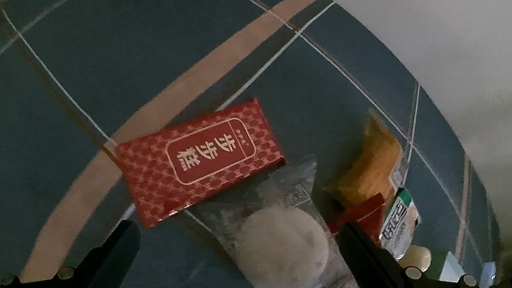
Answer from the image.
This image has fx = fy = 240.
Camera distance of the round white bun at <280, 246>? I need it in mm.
118 mm, roughly.
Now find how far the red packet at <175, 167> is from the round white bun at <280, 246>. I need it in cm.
It's about 8.4 cm.
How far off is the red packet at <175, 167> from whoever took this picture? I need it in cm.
It's roughly 15.5 cm from the lens.
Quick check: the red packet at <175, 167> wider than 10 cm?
nope
